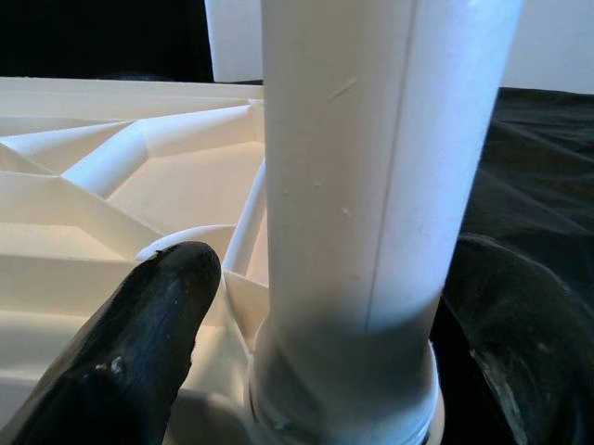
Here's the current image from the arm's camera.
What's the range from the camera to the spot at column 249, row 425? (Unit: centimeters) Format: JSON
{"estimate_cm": 8.8}
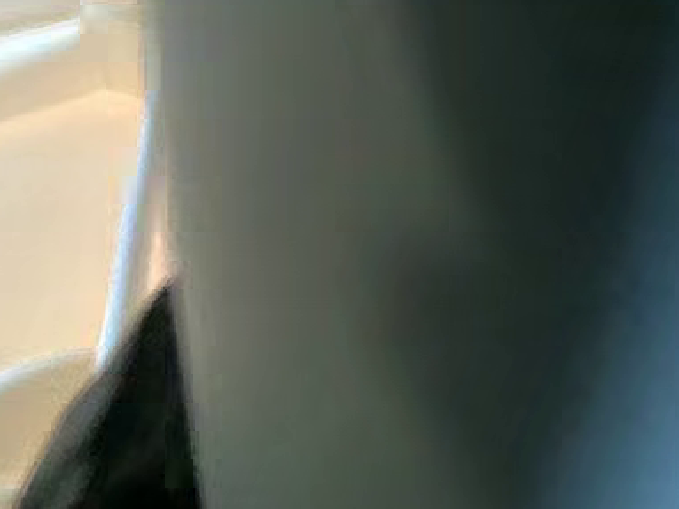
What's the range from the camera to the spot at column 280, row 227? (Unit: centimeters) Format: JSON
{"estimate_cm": 5.7}
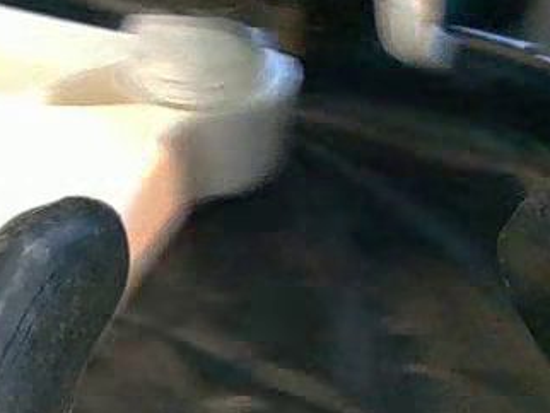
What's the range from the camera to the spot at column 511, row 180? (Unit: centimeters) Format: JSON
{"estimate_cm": 21.4}
